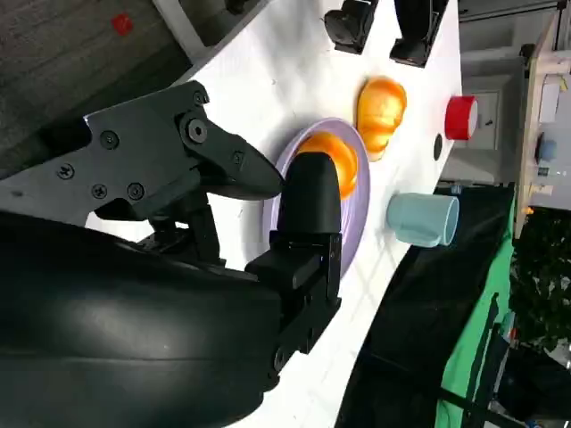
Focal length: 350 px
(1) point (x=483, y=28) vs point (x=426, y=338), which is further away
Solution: point (x=483, y=28)
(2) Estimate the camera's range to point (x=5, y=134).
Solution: 0.73 m
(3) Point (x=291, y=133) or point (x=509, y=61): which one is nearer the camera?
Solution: point (x=291, y=133)
